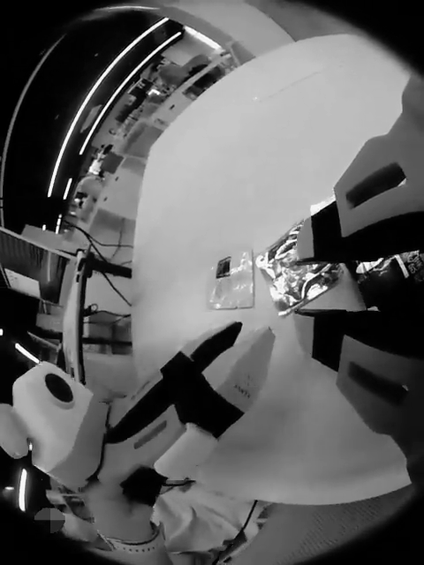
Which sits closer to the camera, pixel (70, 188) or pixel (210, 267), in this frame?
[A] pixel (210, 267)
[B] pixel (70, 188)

[A]

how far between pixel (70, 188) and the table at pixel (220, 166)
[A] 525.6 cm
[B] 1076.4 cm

[A]

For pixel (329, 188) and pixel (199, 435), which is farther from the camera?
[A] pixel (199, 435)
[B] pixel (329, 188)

[B]

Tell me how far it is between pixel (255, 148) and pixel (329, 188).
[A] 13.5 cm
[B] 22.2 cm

[A]

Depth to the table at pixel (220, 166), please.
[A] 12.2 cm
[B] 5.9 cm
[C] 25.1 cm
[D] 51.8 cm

[C]

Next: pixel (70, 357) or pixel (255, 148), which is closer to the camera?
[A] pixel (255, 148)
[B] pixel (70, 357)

[A]

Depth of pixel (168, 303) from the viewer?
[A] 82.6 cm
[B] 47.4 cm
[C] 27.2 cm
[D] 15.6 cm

[C]

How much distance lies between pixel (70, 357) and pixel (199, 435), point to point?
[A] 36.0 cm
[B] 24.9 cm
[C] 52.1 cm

[A]

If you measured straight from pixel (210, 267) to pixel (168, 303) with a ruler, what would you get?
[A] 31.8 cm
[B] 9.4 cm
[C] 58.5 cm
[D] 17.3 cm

[B]

